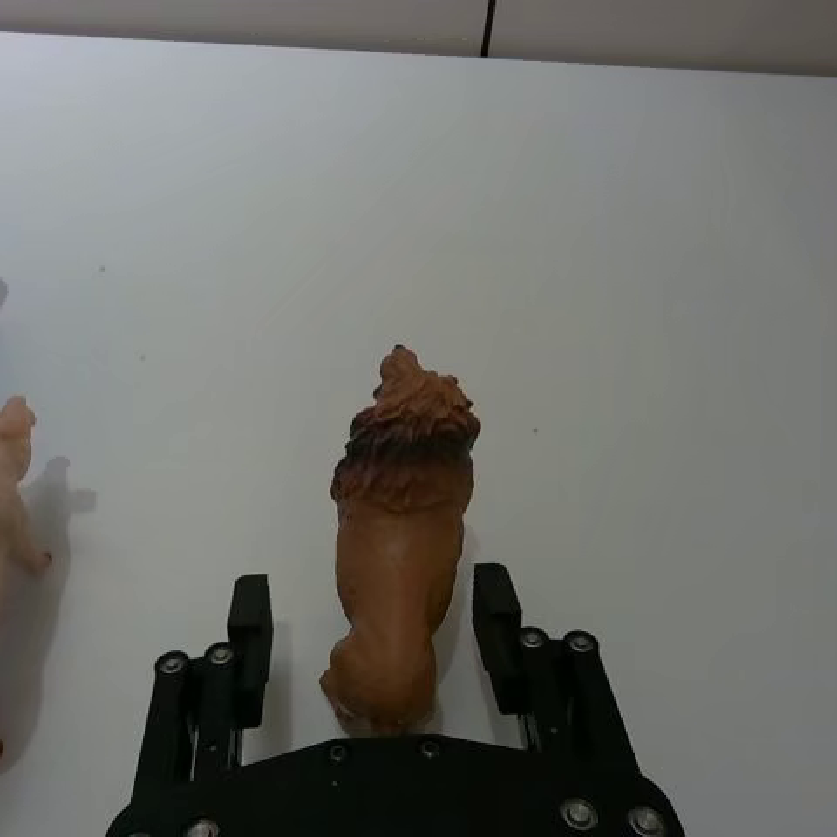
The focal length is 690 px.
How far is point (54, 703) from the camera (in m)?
0.178
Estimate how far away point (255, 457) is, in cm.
23.3
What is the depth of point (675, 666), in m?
0.187
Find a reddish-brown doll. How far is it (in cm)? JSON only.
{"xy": [400, 525], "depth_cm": 17.0}
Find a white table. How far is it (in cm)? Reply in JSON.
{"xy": [705, 314], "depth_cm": 28.0}
